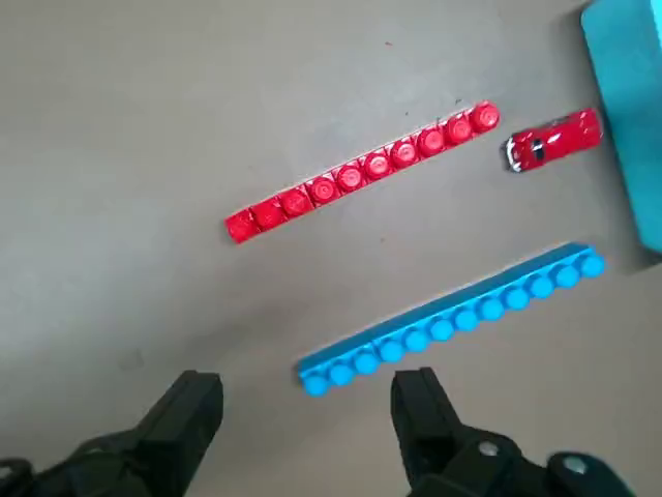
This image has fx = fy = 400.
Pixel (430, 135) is 0.051 metres above the table.
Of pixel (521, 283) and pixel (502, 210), pixel (502, 210) is lower.
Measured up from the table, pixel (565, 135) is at 0.033 metres.
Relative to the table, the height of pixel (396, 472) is 0.000 metres.
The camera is 0.473 metres above the table.
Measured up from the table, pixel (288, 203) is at 0.048 metres.
